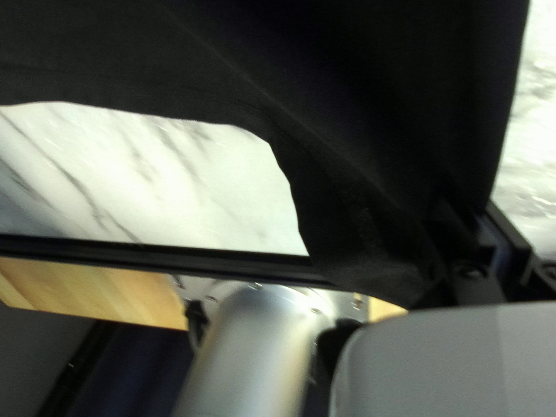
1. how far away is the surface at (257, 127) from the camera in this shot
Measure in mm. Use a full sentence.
In camera coordinates, the surface at (257, 127) has a depth of 230 mm.
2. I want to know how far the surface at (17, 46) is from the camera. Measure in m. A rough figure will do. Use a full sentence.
The surface at (17, 46) is at a depth of 0.24 m.
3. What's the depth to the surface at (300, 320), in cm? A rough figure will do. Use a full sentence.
The camera is separated from the surface at (300, 320) by 37 cm.
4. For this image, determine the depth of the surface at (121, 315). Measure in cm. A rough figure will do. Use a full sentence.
Seen from the camera, the surface at (121, 315) lies at a depth of 49 cm.
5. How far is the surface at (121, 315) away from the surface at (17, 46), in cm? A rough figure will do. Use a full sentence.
The real-world distance between the surface at (121, 315) and the surface at (17, 46) is approximately 34 cm.
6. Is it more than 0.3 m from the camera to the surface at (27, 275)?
yes
